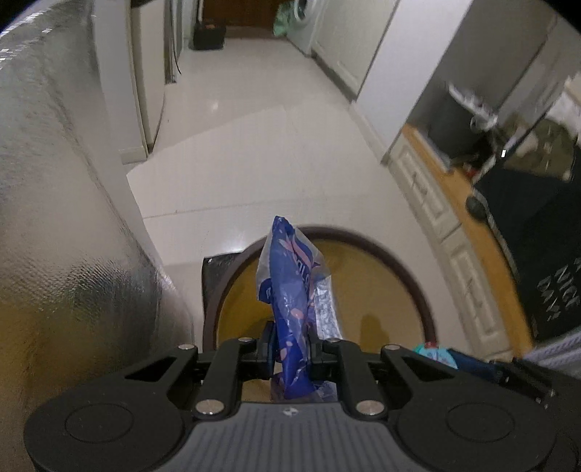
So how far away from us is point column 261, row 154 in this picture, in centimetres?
around 107.6 cm

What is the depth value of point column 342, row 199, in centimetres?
around 104.8 cm

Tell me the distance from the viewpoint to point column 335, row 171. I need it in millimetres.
around 1118 mm

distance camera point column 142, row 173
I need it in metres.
around 0.912 m

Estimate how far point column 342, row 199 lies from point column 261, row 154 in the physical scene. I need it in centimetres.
around 38.8 cm

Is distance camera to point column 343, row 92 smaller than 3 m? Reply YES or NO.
YES

